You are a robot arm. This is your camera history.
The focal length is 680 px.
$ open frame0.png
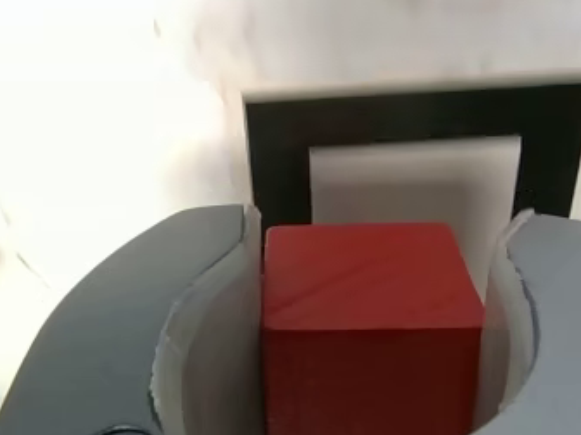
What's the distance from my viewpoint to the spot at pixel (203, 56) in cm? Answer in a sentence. Looking through the camera, the spot at pixel (203, 56) is about 19 cm away.
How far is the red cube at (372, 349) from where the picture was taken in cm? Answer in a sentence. Measured from the camera, the red cube at (372, 349) is 11 cm away.
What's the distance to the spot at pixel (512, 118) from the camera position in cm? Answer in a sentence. The depth at the spot at pixel (512, 118) is 20 cm.
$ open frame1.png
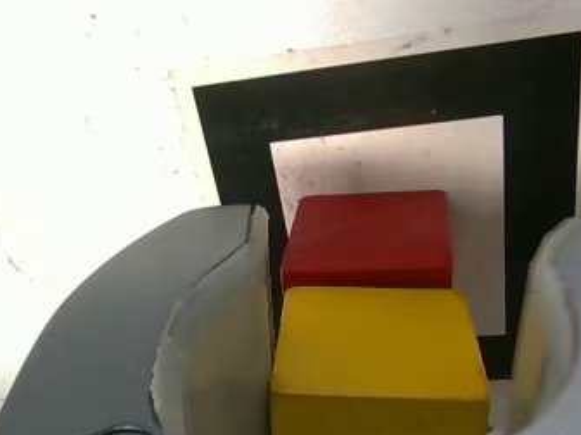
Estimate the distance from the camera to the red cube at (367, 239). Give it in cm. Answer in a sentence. The distance from the camera to the red cube at (367, 239) is 17 cm.
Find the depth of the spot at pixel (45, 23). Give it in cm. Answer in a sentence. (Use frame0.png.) Along the camera's viewing axis, the spot at pixel (45, 23) is 18 cm out.
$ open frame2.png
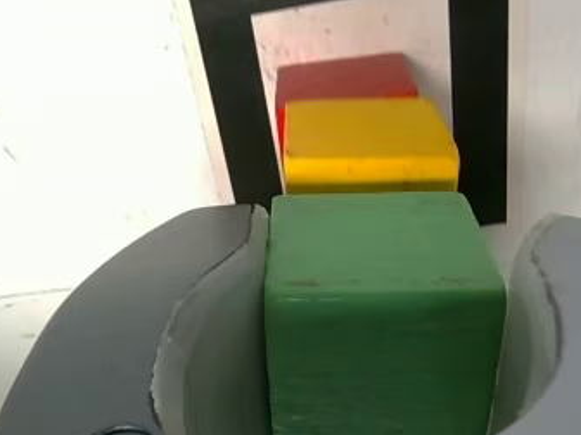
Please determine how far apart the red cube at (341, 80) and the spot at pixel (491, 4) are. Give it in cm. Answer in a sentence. A straight line from the red cube at (341, 80) to the spot at pixel (491, 4) would be 5 cm long.
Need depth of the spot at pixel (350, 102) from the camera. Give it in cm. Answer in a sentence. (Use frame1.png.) Measured from the camera, the spot at pixel (350, 102) is 18 cm away.
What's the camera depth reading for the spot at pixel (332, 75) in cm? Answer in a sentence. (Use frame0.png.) The depth at the spot at pixel (332, 75) is 19 cm.
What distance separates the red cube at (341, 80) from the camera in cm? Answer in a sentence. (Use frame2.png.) As far as I can tell, the red cube at (341, 80) is 20 cm from the camera.
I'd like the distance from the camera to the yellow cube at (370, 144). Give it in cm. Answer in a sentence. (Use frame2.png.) The distance between the lens and the yellow cube at (370, 144) is 16 cm.
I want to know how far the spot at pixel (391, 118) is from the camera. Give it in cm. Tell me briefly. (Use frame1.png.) The depth of the spot at pixel (391, 118) is 18 cm.
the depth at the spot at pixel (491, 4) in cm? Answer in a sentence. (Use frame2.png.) Seen from the camera, the spot at pixel (491, 4) lies at a depth of 22 cm.
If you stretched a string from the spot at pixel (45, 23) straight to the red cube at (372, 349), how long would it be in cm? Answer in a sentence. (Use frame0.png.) Going straight from the spot at pixel (45, 23) to the red cube at (372, 349) covers 13 cm.
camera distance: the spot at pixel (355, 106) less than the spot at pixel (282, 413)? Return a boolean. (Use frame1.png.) false
